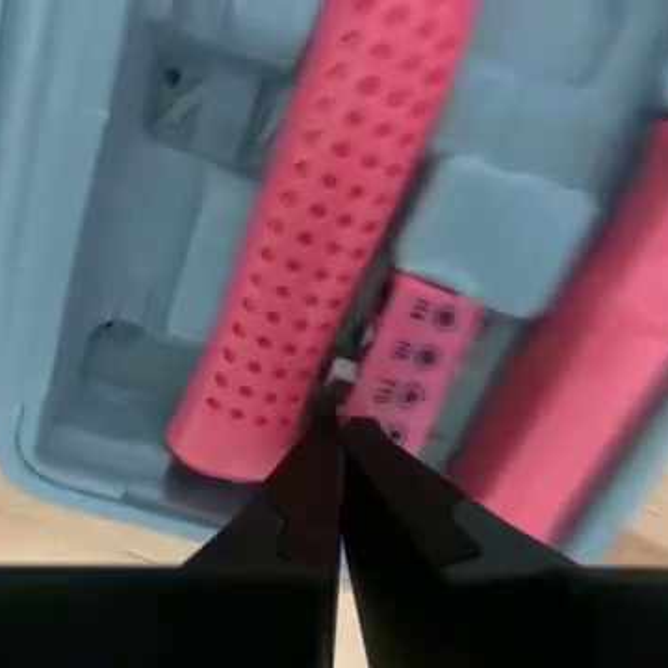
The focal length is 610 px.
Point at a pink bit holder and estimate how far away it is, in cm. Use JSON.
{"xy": [416, 362], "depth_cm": 10.8}
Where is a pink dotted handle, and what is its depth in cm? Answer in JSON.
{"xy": [305, 242], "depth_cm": 10.0}
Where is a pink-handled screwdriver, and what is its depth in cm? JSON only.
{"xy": [629, 316], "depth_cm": 10.4}
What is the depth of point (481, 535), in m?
0.064
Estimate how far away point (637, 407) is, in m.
0.111
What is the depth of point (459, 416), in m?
0.123
